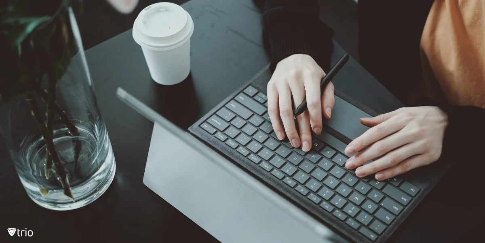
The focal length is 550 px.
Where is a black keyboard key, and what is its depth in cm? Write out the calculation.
Location: (250, 104)
Opposite edges: (236, 95), (264, 111)
Span in the image = sqrt((264 - 236)^2 + (111 - 95)^2) = 32 px
Real span: about 4.3 cm
Depth = focal length * real span / span in the image = 550 * 4.3 / 32 = 73.9 cm
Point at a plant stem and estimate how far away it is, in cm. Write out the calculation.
Location: (51, 146)
Opposite edges: (29, 94), (72, 199)
Span in the image = sqrt((72 - 29)^2 + (199 - 94)^2) = 113 px
Real span: about 11.6 cm
Depth = focal length * real span / span in the image = 550 * 11.6 / 113 = 56.5 cm
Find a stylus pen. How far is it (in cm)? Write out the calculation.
Location: (324, 82)
Opposite edges: (294, 116), (348, 54)
Span in the image = sqrt((348 - 294)^2 + (116 - 54)^2) = 82 px
Real span: about 10.9 cm
Depth = focal length * real span / span in the image = 550 * 10.9 / 82 = 73.1 cm
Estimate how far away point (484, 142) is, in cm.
69.9
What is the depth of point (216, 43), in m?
0.814
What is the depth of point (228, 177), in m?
0.592
